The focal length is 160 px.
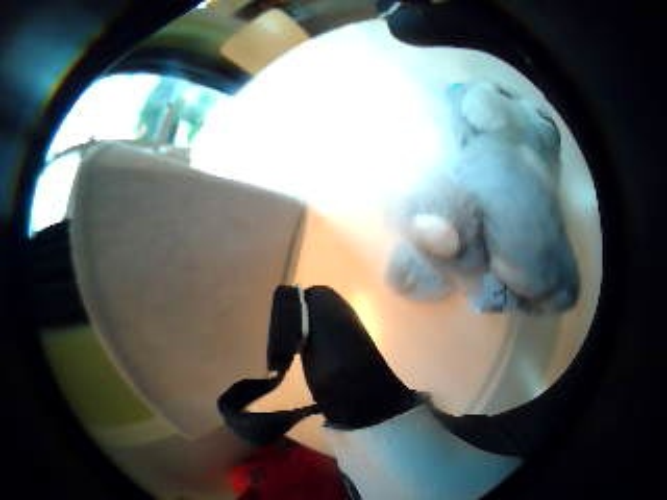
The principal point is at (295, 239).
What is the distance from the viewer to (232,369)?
15.0 cm

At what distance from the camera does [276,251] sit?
0.15m

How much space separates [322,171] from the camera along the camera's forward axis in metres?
0.15

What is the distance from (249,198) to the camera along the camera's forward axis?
12.7 cm

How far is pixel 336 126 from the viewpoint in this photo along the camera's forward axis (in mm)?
143

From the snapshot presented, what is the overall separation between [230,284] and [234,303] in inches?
0.80

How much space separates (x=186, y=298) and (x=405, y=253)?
0.575ft

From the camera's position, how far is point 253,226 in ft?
0.44

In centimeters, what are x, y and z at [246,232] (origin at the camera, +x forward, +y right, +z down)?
(13.2, -4.1, -0.6)

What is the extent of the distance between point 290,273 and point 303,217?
0.202ft

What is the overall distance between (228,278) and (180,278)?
3.9cm

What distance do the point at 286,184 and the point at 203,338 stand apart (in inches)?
7.31

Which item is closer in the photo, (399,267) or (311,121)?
(399,267)

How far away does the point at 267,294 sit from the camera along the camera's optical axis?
0.16 metres

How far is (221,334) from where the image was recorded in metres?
0.14

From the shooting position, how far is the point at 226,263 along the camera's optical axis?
0.13 m

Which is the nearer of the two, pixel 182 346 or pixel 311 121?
pixel 182 346

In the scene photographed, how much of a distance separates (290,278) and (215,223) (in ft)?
0.32

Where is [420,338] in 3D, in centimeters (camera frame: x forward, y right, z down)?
(9.6, 10.0, 8.1)

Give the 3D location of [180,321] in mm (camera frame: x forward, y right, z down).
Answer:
(108, -98, 70)

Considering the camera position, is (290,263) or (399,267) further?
(290,263)
